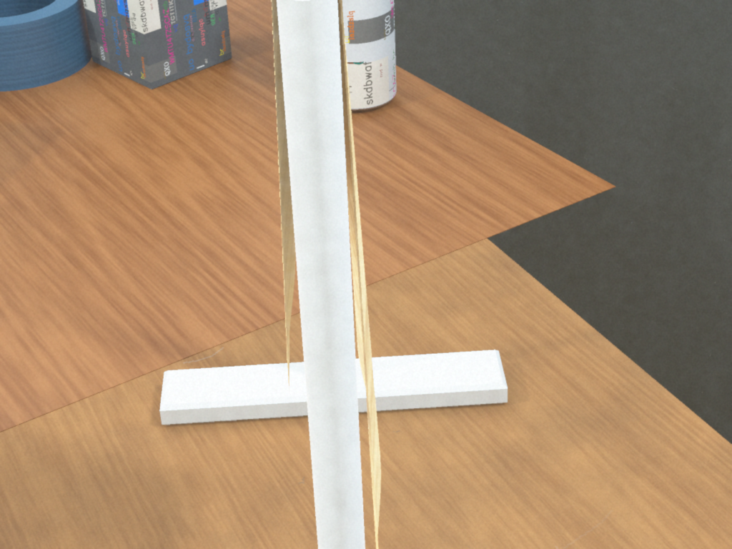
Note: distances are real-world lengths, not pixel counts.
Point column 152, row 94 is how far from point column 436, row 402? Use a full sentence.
Going straight from point column 436, row 402 to point column 152, row 94 covers 15.8 in.

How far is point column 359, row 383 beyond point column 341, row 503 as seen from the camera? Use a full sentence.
From the viewpoint, point column 359, row 383 is farther than point column 341, row 503 by approximately 16.4 in.

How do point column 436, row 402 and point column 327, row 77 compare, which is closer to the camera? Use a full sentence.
Of the two, point column 436, row 402 and point column 327, row 77, the one nearest the camera is point column 327, row 77.

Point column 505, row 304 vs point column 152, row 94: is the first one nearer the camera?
Yes.

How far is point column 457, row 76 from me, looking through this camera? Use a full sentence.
Point column 457, row 76 sits 57.9 in from the camera.

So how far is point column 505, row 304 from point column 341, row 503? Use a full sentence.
Going straight from point column 505, row 304 to point column 341, row 503 covers 19.5 in.

